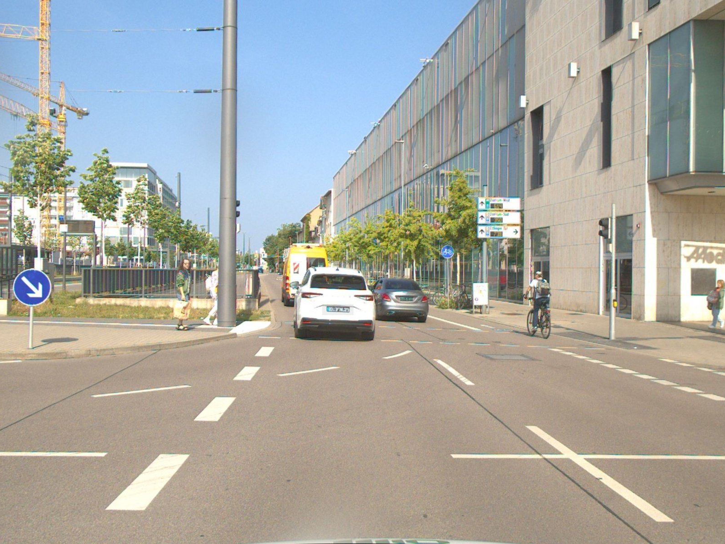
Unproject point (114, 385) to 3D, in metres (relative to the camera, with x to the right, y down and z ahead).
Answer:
(-3.39, 1.47, 9.98)

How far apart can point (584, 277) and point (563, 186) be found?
14.0 ft

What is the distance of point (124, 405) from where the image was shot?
860 centimetres

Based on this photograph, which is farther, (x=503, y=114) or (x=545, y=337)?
(x=503, y=114)

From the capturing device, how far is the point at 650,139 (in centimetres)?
2517

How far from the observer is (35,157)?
23.1 metres

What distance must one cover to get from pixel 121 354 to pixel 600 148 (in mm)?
21549

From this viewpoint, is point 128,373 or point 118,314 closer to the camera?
point 128,373

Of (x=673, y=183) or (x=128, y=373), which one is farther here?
(x=673, y=183)

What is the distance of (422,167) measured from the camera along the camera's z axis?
60.2 m

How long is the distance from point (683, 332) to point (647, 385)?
11772mm

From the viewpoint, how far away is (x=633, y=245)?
85.3ft

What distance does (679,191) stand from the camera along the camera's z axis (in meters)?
24.2

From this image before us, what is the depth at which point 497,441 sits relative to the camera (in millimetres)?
7108

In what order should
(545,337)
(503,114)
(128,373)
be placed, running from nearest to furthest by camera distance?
(128,373), (545,337), (503,114)

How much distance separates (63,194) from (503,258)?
31.0 metres

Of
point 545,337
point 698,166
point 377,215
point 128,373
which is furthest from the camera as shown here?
point 377,215

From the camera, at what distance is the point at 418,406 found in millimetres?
8855

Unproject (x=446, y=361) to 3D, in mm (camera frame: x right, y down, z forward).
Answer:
(1557, 1585, 13647)

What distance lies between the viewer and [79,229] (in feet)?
122

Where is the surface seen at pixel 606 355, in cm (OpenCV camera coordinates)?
(524, 171, 1584)

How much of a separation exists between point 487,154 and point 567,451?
3799 cm

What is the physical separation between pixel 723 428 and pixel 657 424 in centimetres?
67
